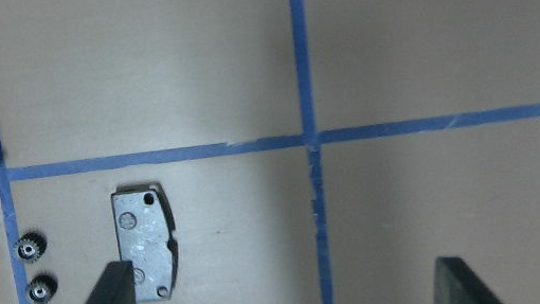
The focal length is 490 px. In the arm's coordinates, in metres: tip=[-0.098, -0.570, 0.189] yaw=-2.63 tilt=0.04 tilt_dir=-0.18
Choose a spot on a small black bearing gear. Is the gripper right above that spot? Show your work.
Small black bearing gear: at (30, 248)
Where the gripper would land: (270, 144)
Error right in the picture ≈ -0.189 m
Error up in the picture ≈ -0.080 m
Picture right, in the arm's axes = (cos(yaw), sin(yaw)) = (cos(-2.63), sin(-2.63)) = (-0.872, -0.490)
Picture up, in the arm's axes = (-sin(yaw), cos(yaw)) = (0.490, -0.872)
Move = error right · picture right + error up · picture up = -0.189 · (-0.872, -0.490) + (-0.080) · (0.490, -0.872) = (0.126, 0.162) m
Goal = tip + move = (-0.098, -0.570) + (0.126, 0.162) = (0.028, -0.408) m
Distance to move = √(0.126² + 0.162²) = 0.205 m
Lined up (within 0.02 m)? 0.205 ≥ 0.02, so no
